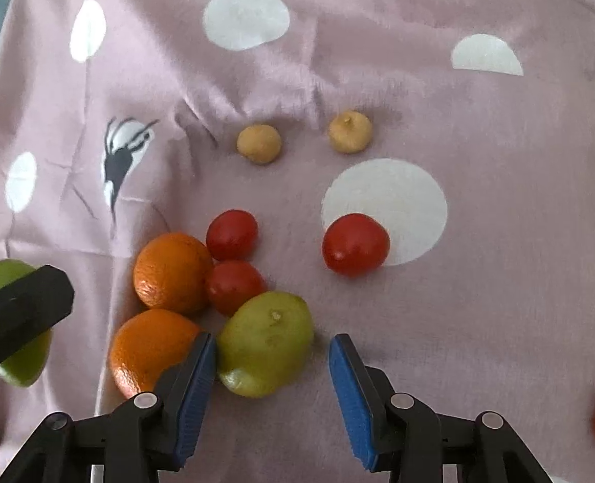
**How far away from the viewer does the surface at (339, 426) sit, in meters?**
Approximately 0.113 meters.

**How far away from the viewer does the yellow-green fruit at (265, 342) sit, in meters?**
Approximately 0.100 meters.

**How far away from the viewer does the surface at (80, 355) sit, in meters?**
Approximately 0.155 meters.

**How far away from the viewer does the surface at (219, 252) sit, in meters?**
Approximately 0.155 meters.

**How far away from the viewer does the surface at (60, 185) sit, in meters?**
Approximately 0.238 meters.

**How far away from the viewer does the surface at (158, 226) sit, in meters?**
Approximately 0.164 meters.

